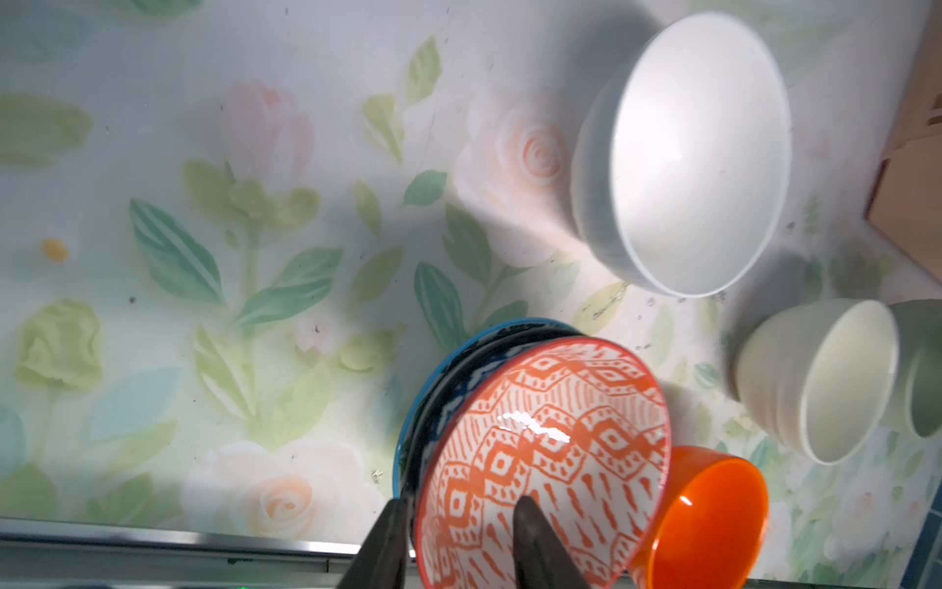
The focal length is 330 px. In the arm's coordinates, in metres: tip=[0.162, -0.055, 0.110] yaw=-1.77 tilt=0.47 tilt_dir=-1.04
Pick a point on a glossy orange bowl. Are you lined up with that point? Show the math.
Glossy orange bowl: at (701, 545)
Going straight down, the gripper lands at: (399, 382)
Gap right in the picture ≈ 0.217 m
Gap up in the picture ≈ -0.137 m
Picture right, in the arm's axes = (cos(yaw), sin(yaw)) = (cos(-1.77), sin(-1.77)) = (-0.198, -0.980)
Picture up, in the arm's axes = (-sin(yaw), cos(yaw)) = (0.980, -0.198)
Move = gap right × picture right + gap up × picture up = 0.217 × (-0.198, -0.980) + (-0.137) × (0.980, -0.198) = (-0.177, -0.186) m
Target = tip + move = (0.162, -0.055) + (-0.177, -0.186) = (-0.015, -0.241) m
Distance to move = √((-0.177)² + (-0.186)²) = 0.257 m
Lined up (within 0.02 m)? 0.257 ≥ 0.02, so no
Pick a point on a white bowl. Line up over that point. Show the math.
White bowl: at (682, 158)
Going straight down, the gripper lands at: (399, 382)
Gap right in the picture ≈ 0.176 m
Gap up in the picture ≈ 0.120 m
Picture right, in the arm's axes = (cos(yaw), sin(yaw)) = (cos(-1.77), sin(-1.77)) = (-0.198, -0.980)
Picture up, in the arm's axes = (-sin(yaw), cos(yaw)) = (0.980, -0.198)
Move = gap right × picture right + gap up × picture up = 0.176 × (-0.198, -0.980) + 0.120 × (0.980, -0.198) = (0.083, -0.196) m
Target = tip + move = (0.162, -0.055) + (0.083, -0.196) = (0.245, -0.251) m
Distance to move = √(0.083² + (-0.196)²) = 0.213 m
Lined up before moving (within 0.02 m)? 0.213 ≥ 0.02, so no
